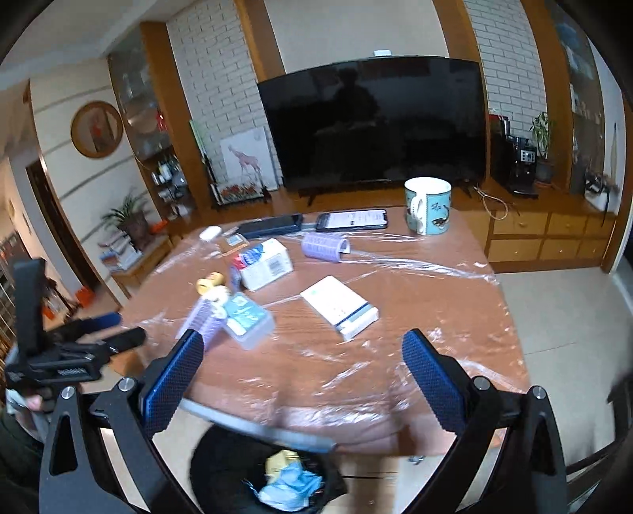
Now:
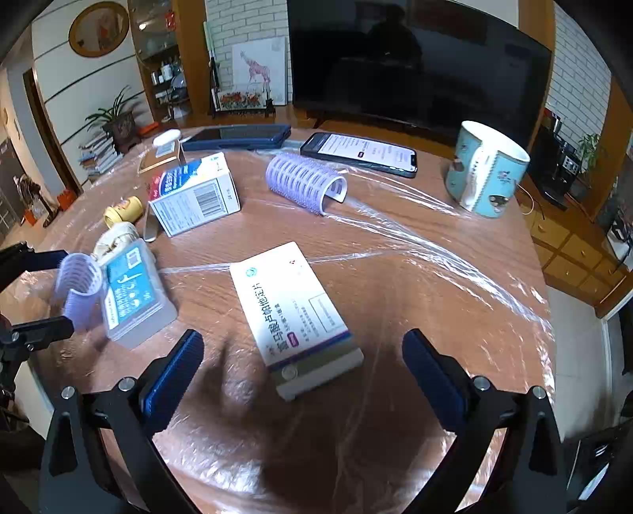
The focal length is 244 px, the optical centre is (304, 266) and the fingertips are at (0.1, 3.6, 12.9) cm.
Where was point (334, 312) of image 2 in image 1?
[360, 298]
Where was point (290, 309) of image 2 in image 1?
[339, 301]
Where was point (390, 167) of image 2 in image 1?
[371, 225]
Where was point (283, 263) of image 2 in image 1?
[329, 285]
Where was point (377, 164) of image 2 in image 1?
[362, 226]
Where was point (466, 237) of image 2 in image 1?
[424, 250]
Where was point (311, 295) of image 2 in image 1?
[347, 293]
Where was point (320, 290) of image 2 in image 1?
[351, 291]
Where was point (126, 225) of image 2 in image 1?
[221, 287]
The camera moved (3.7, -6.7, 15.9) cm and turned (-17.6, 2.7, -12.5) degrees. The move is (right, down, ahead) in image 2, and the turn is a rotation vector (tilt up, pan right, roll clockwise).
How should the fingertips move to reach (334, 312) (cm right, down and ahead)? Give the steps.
Match in image 1: (360, 298)
Lens distortion: small
Corrected for the turn = (360, 298) rotated by (17.6, -2.7, 12.5) degrees = (348, 233)
Parallax in y = 233 - 312 = -79 px
Pixels from centre = 233 - 266 = -33 px
Depth = (focal length × move down - pixels from centre × move ahead) / parallax = (244 × (-6.7) - (-33) × 15.9) / (-79) = (-1634.8 - (-524.7)) / (-79) = -1110.1 / (-79) = 14.1 cm
Right of the camera = (x - centre x) × depth / focal length = (334 - 304) × 14.1 / 244 = 1.7 cm
Down from the camera = (y - centre y) × depth / focal length = (312 - 266) × 14.1 / 244 = 2.7 cm
From the fingertips = (right, down, depth) - fingertips = (1.7, 2.7, 14.1) - (0.1, 3.6, 12.9) = (1.6, -0.9, 1.2) cm
Between the fingers? maybe
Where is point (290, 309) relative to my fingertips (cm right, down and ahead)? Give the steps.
Match in image 1: (339, 301)
Lens distortion: small
Corrected for the turn = (339, 301) rotated by (17.6, -2.7, 12.5) degrees = (327, 232)
Parallax in y = 232 - 309 = -77 px
Pixels from centre = 232 - 266 = -34 px
Depth = (focal length × move down - pixels from centre × move ahead) / parallax = (244 × (-6.7) - (-34) × 15.9) / (-77) = (-1634.8 - (-540.6)) / (-77) = -1094.2 / (-77) = 14.2 cm
Right of the camera = (x - centre x) × depth / focal length = (290 - 304) × 14.2 / 244 = -0.8 cm
Down from the camera = (y - centre y) × depth / focal length = (309 - 266) × 14.2 / 244 = 2.5 cm
From the fingertips = (right, down, depth) - fingertips = (-0.8, 2.5, 14.2) - (0.1, 3.6, 12.9) = (-0.9, -1.1, 1.3) cm
Between the fingers? no
